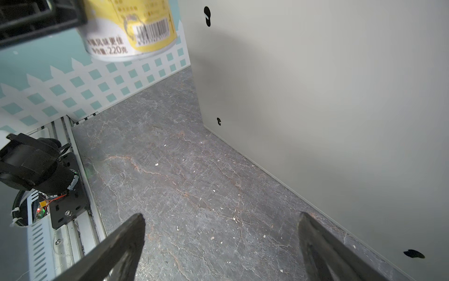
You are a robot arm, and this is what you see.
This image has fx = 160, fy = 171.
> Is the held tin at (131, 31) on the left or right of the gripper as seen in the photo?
left
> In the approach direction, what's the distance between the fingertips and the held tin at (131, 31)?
approx. 2.5 inches
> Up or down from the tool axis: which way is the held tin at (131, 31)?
up
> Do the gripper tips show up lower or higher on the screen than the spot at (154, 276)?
higher
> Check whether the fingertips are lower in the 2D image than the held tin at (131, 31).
yes
